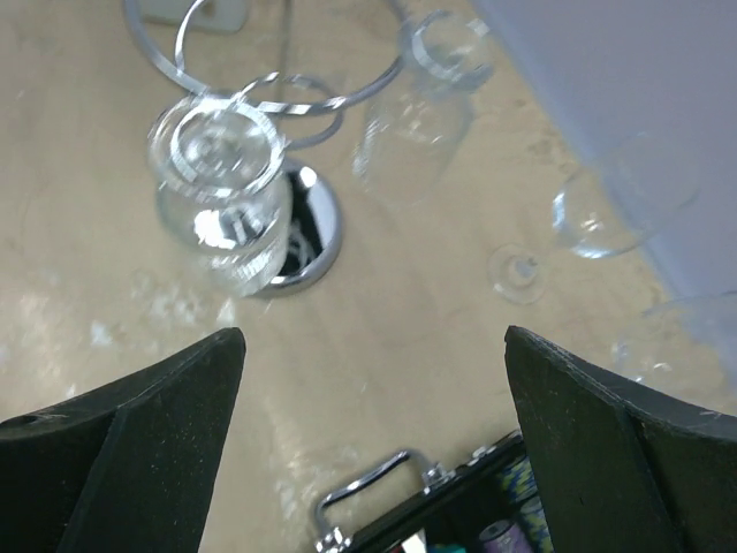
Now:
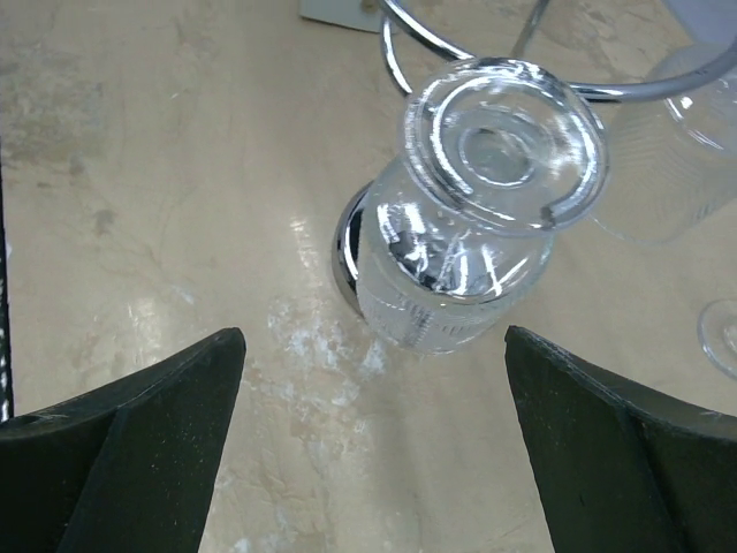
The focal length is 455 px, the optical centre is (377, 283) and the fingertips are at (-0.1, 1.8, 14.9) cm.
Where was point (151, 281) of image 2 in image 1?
[15, 267]
